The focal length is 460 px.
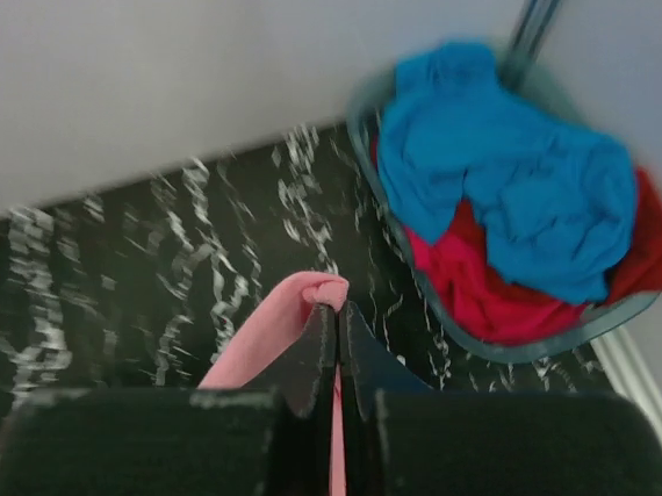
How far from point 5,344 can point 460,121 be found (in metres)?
0.580

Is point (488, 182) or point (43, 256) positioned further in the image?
point (43, 256)

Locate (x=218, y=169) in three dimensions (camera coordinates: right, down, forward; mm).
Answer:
(-145, -103, 596)

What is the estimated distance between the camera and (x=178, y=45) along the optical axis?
441 millimetres

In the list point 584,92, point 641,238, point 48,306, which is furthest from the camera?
point 48,306

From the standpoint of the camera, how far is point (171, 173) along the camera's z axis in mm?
597

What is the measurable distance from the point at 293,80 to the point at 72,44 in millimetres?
222

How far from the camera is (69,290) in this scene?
21.40 inches

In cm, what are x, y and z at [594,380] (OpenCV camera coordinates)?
(28.3, 14.2, 47.6)

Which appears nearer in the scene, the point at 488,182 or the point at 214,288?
the point at 488,182

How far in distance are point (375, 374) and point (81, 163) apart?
0.565 m

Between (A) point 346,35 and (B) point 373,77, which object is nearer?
(A) point 346,35

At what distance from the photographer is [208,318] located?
523 millimetres

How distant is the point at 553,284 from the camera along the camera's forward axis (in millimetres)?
434

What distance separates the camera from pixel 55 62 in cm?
41.8

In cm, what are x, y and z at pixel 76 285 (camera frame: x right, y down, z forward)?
(-30.4, 4.4, 54.6)

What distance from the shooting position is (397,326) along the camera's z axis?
0.509 m

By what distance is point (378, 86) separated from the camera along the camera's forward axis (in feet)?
1.799

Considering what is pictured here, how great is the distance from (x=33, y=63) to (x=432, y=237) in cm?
40.8

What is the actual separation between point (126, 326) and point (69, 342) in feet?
0.216

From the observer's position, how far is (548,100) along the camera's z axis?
0.541 meters

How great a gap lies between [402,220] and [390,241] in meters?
0.077

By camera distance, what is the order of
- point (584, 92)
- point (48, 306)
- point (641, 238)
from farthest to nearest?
point (48, 306) → point (584, 92) → point (641, 238)
